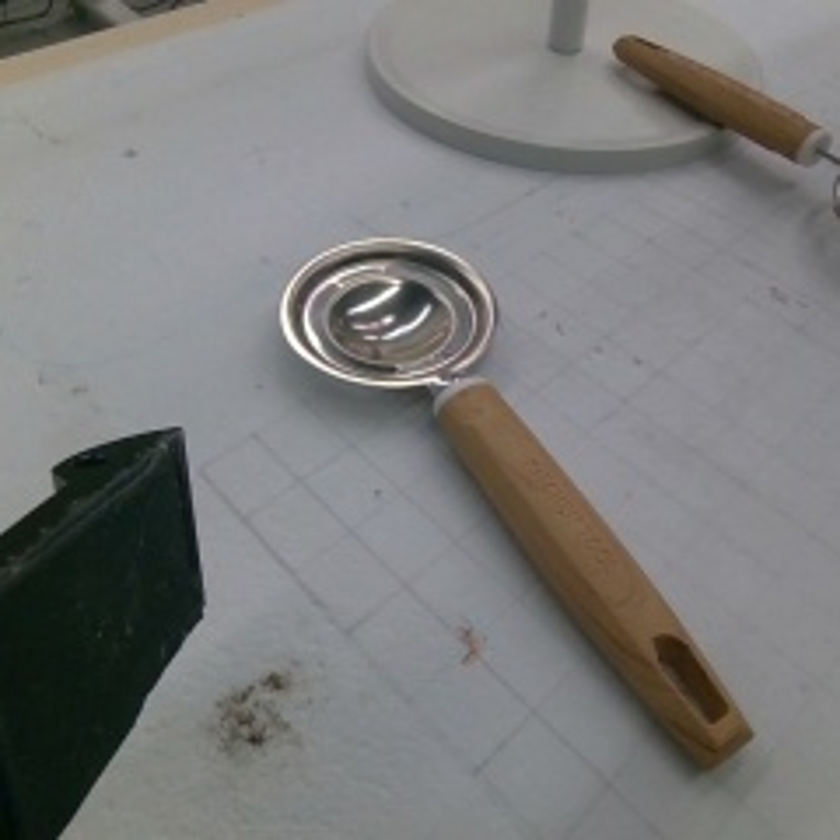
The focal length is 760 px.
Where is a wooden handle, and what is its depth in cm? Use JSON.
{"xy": [582, 561], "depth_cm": 19.6}
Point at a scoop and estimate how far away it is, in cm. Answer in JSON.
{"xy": [386, 302], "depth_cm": 26.2}
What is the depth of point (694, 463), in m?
0.24
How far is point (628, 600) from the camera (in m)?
0.19
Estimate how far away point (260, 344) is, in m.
0.26
